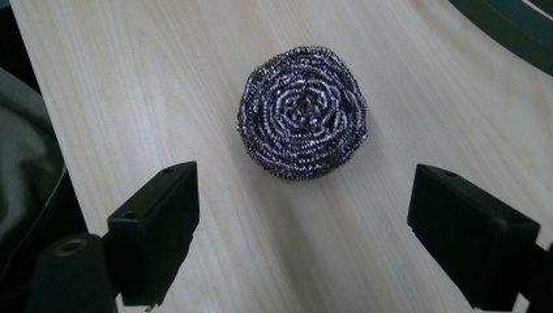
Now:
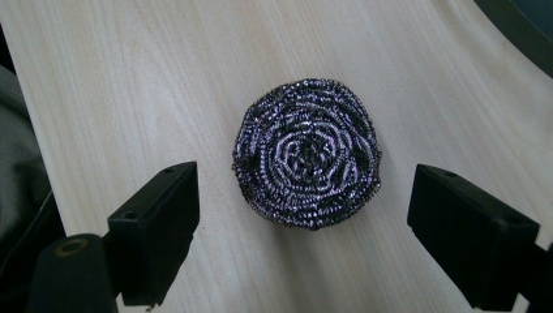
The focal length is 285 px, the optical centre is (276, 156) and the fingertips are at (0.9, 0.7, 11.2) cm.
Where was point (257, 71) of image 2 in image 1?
[254, 53]
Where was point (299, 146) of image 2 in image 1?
[295, 100]
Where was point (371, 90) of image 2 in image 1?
[354, 65]
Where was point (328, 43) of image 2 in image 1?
[315, 27]
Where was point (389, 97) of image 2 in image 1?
[370, 70]
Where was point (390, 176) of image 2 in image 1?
[377, 137]
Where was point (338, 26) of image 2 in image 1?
[323, 13]
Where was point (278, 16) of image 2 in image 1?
[270, 6]
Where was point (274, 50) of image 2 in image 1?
[268, 34]
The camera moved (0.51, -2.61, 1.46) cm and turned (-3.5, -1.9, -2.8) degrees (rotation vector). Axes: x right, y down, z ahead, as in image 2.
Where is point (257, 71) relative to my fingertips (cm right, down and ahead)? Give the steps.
In image 1: (254, 53)
Lens distortion: small
Corrected for the turn = (254, 53) rotated by (3.5, 1.9, 2.8) degrees = (269, 32)
Parallax in y = 32 - 71 = -39 px
Pixels from centre = 32 - 156 = -124 px
Depth = (focal length * move down - pixels from centre * move ahead) / parallax = (285 * (-2.61) - (-124) * 1.46) / (-39) = (-743.85 - (-181.04)) / (-39) = -562.81 / (-39) = 14.4 cm
Right of the camera = (x - centre x) * depth / focal length = (257 - 276) * 14.4 / 285 = -1.0 cm
Down from the camera = (y - centre y) * depth / focal length = (71 - 156) * 14.4 / 285 = -4.3 cm
Offset = (right, down, depth) - fingertips = (-1.0, -4.3, 14.4) - (0.9, 0.7, 11.2) = (-1.9, -5.0, 3.2) cm
Between the fingers? no
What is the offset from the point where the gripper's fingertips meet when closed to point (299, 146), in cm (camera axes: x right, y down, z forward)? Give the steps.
In image 1: (295, 100)
Lens distortion: small
Corrected for the turn = (295, 100) rotated by (3.5, 1.9, 2.8) degrees = (308, 83)
Parallax in y = 83 - 146 = -63 px
Pixels from centre = 83 - 156 = -73 px
Depth = (focal length * move down - pixels from centre * move ahead) / parallax = (285 * (-2.61) - (-73) * 1.46) / (-63) = (-743.85 - (-106.58)) / (-63) = -637.27 / (-63) = 10.1 cm
Right of the camera = (x - centre x) * depth / focal length = (299 - 276) * 10.1 / 285 = 0.8 cm
Down from the camera = (y - centre y) * depth / focal length = (146 - 156) * 10.1 / 285 = -0.4 cm
Offset = (right, down, depth) - fingertips = (0.8, -0.4, 10.1) - (0.9, 0.7, 11.2) = (-0.1, -1.1, -1.1) cm
Between the fingers? maybe
